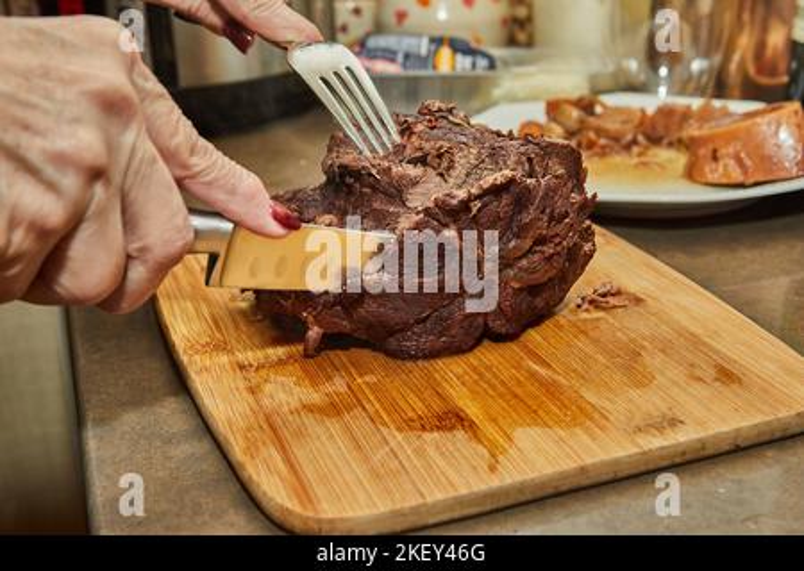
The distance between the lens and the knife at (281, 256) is 706 mm.
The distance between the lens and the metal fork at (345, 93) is 758 mm.
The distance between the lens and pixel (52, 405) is 885 mm.
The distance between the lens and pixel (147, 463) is 662 mm.
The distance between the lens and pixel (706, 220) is 928 mm.
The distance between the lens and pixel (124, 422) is 692 mm.
